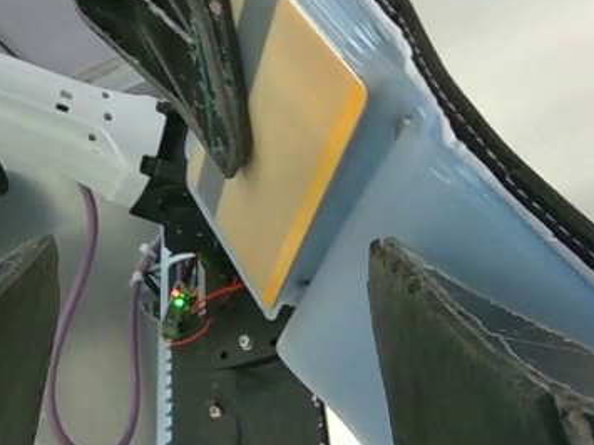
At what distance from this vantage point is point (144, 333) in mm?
585

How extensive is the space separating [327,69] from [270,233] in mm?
56

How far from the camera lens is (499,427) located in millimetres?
85

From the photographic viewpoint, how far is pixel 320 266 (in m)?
0.189

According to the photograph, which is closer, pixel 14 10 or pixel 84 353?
pixel 84 353

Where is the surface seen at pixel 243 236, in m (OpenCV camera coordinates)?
(-0.016, 0.004, 0.209)

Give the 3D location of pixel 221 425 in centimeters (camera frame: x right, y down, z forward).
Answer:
(-5.4, 14.1, 51.4)

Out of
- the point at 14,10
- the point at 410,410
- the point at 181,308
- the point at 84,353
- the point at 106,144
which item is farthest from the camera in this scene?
the point at 14,10

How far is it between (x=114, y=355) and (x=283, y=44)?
472 mm

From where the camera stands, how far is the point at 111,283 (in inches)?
24.82

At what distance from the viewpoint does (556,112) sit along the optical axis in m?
0.537

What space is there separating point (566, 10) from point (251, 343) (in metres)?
0.354

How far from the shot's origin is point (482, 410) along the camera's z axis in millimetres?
90

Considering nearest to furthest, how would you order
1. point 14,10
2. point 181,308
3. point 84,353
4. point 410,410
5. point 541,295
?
1. point 410,410
2. point 541,295
3. point 181,308
4. point 84,353
5. point 14,10

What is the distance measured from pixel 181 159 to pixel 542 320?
0.348 m

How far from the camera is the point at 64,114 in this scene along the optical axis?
446 mm

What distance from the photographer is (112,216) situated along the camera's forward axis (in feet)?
2.201

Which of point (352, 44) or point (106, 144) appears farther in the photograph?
point (106, 144)

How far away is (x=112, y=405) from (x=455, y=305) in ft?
1.646

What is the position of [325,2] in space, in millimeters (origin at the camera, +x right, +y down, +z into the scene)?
(6, -48, 156)

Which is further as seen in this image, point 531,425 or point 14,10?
point 14,10

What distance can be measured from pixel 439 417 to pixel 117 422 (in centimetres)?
49.1

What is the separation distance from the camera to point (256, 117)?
0.185 meters
